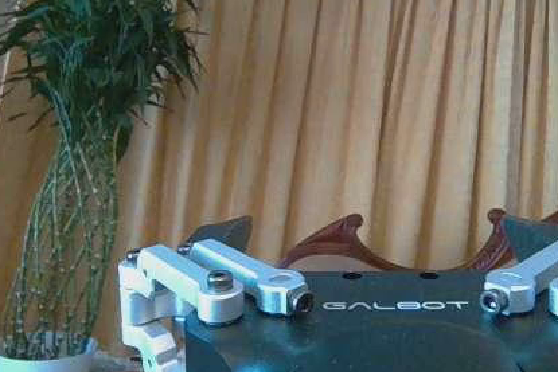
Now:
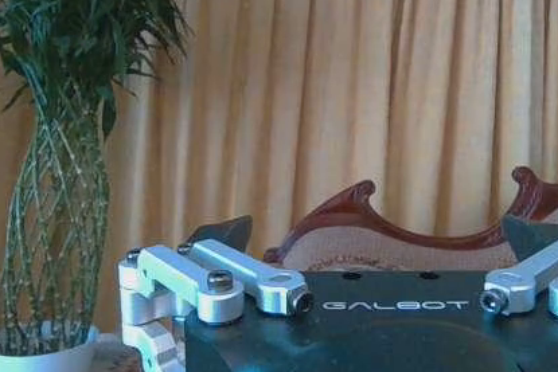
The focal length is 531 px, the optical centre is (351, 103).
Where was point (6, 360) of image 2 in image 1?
[11, 363]
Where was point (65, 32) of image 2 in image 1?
[95, 64]
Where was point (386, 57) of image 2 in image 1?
[378, 101]
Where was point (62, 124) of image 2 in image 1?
[83, 146]
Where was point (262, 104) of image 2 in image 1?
[262, 138]
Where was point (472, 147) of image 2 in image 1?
[453, 188]
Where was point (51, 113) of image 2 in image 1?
[74, 136]
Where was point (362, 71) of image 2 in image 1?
[355, 113]
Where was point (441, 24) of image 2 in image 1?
[430, 75]
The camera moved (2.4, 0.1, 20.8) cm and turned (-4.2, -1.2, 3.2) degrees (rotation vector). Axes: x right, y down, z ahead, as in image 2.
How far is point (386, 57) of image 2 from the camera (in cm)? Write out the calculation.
Match in image 1: (378, 101)
Lens distortion: small
Corrected for the turn = (378, 101) rotated by (4.2, 1.2, -3.2) degrees = (388, 60)
Shift in y = 60 - 57 = 3 px, too small to triangulate
Estimated depth ≈ 242.4 cm
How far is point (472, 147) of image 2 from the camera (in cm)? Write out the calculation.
Match in image 1: (453, 188)
Lens distortion: small
Corrected for the turn = (453, 188) rotated by (4.2, 1.2, -3.2) degrees = (467, 143)
Shift in x = 467 - 472 = -5 px, too small to triangulate
Estimated depth ≈ 240.5 cm
